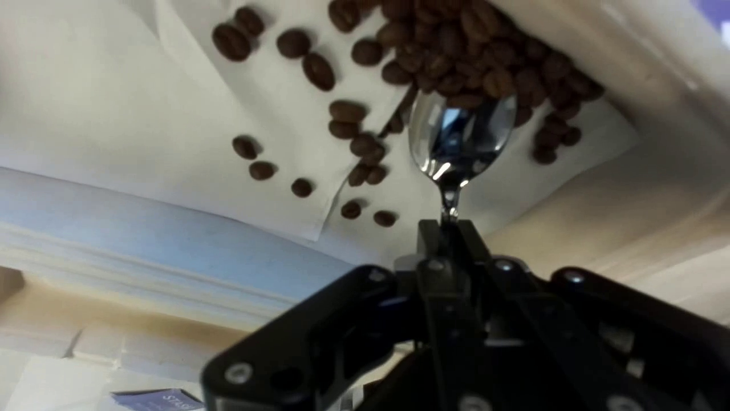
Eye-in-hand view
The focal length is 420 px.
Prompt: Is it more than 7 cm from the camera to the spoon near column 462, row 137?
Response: yes

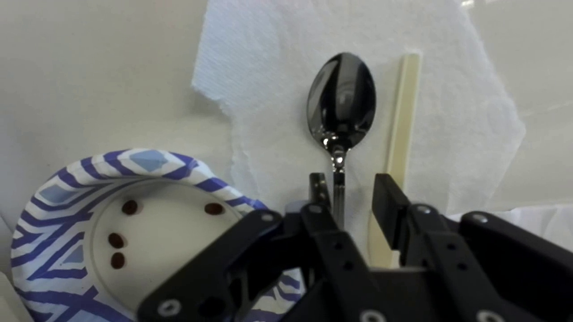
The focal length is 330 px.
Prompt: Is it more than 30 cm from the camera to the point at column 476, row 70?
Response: no

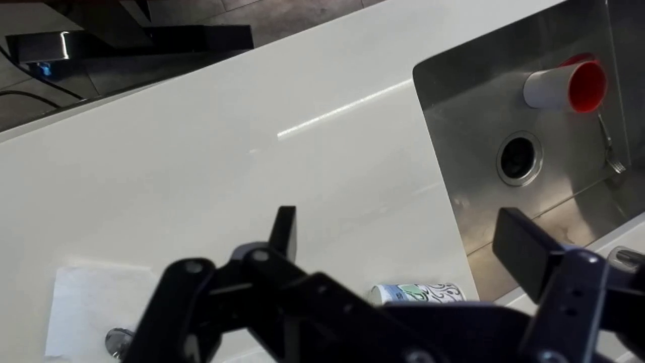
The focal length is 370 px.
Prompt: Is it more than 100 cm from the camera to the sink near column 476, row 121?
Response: no

